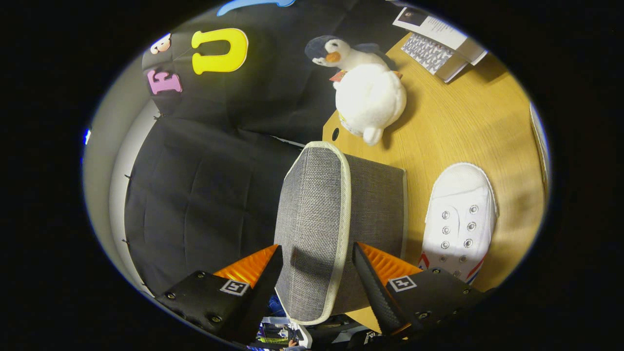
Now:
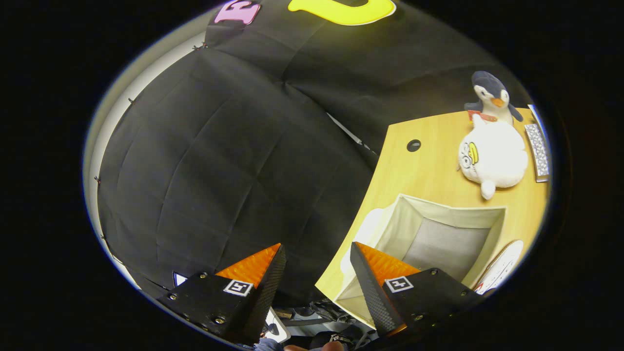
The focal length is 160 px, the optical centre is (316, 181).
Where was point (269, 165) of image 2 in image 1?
[251, 197]
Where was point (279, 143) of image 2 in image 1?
[251, 178]
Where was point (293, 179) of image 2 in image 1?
[273, 201]
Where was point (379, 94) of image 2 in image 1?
[298, 108]
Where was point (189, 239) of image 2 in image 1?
[212, 272]
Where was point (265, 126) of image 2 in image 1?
[236, 169]
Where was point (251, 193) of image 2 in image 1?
[245, 222]
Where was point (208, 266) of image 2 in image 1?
hidden
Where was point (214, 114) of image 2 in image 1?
[197, 171]
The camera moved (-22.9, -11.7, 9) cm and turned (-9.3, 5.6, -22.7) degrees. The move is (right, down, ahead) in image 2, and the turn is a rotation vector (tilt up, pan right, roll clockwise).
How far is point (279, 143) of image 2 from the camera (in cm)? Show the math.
Same point in image 1: (251, 178)
Lens distortion: too large to triangulate
Depth ≈ 77.7 cm
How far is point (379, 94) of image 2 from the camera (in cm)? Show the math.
Same point in image 1: (298, 108)
Lens distortion: too large to triangulate
Depth ≈ 54.8 cm
